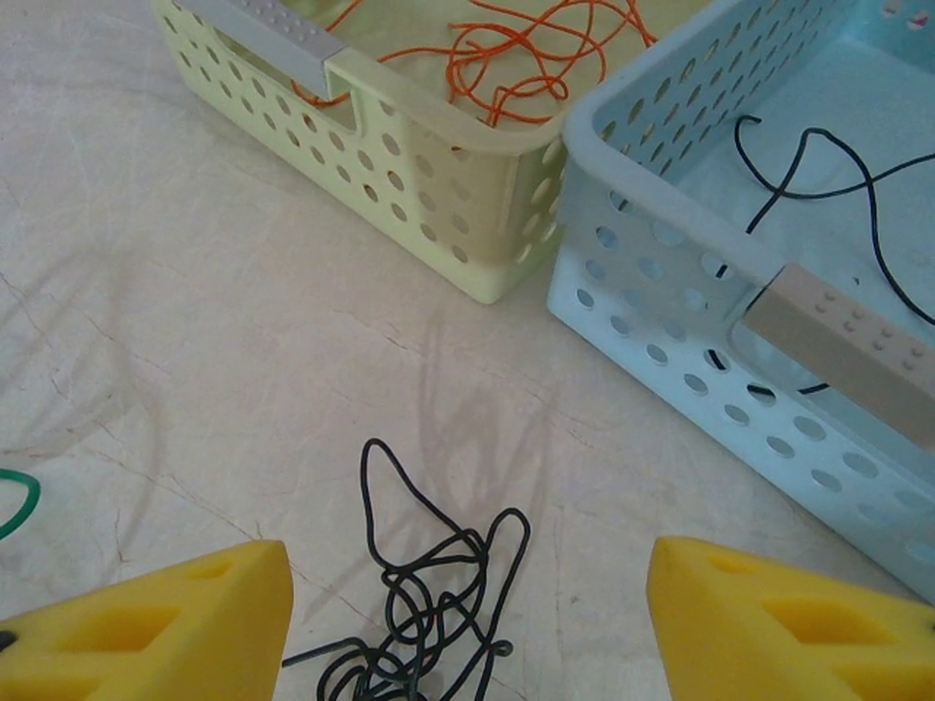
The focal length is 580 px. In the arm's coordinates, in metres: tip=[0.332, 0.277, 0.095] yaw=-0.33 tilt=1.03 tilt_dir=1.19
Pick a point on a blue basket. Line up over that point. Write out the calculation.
Blue basket: pixel (661, 278)
Going straight down, the gripper lands at: (448, 632)
Error right in the picture ≈ 0.054 m
Error up in the picture ≈ 0.080 m
Picture right, in the arm's axes = (cos(yaw), sin(yaw)) = (cos(-0.33), sin(-0.33)) = (0.946, -0.324)
Picture up, in the arm's axes = (-sin(yaw), cos(yaw)) = (0.324, 0.946)
Move = error right × picture right + error up × picture up = 0.054 × (0.946, -0.324) + 0.080 × (0.324, 0.946) = (0.077, 0.058) m
Target = tip + move = (0.332, 0.277) + (0.077, 0.058) = (0.409, 0.335) m
Distance to move = √(0.077² + 0.058²) = 0.096 m
Lined up already (within 0.02 m)? 0.096 ≥ 0.02, so no
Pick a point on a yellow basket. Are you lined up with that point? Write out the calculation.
Yellow basket: pixel (462, 190)
Going straight down, the gripper lands at: (448, 632)
Error right in the picture ≈ 0.001 m
Error up in the picture ≈ 0.112 m
Picture right, in the arm's axes = (cos(yaw), sin(yaw)) = (cos(-0.33), sin(-0.33)) = (0.946, -0.324)
Picture up, in the arm's axes = (-sin(yaw), cos(yaw)) = (0.324, 0.946)
Move = error right × picture right + error up × picture up = 0.001 × (0.946, -0.324) + 0.112 × (0.324, 0.946) = (0.037, 0.106) m
Target = tip + move = (0.332, 0.277) + (0.037, 0.106) = (0.369, 0.383) m
Distance to move = √(0.037² + 0.106²) = 0.112 m
Lined up (within 0.02 m)? 0.112 ≥ 0.02, so no
